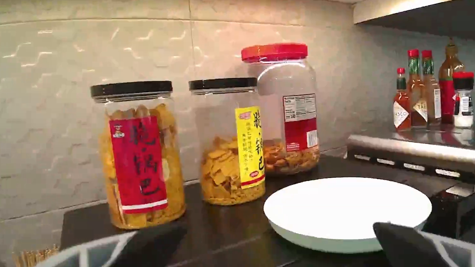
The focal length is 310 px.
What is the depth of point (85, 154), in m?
0.477
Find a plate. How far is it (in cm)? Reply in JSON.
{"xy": [320, 214], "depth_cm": 36.4}
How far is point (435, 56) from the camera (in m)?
1.001
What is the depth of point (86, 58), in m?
0.462
